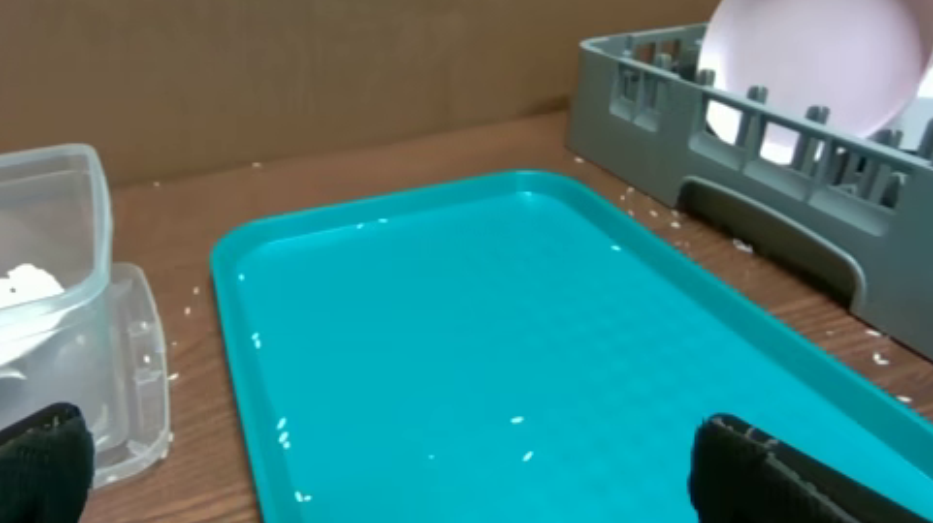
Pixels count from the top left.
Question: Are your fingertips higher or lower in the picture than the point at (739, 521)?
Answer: higher

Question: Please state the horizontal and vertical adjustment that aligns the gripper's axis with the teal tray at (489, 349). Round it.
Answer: right 6 centimetres, then down 16 centimetres

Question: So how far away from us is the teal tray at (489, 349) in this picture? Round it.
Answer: 37 centimetres

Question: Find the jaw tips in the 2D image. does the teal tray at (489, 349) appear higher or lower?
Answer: higher

